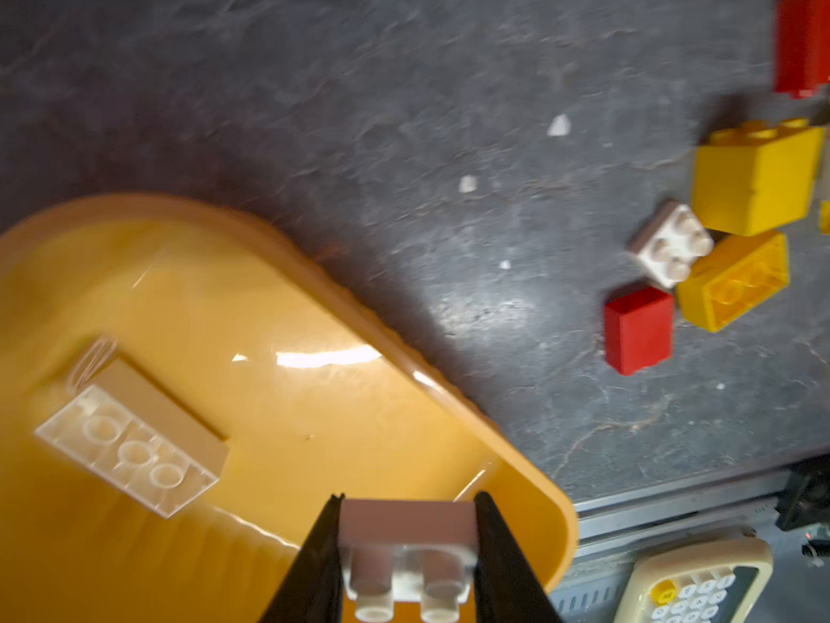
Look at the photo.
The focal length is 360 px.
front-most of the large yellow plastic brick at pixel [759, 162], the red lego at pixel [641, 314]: The large yellow plastic brick.
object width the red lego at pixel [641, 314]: 3.7 centimetres.
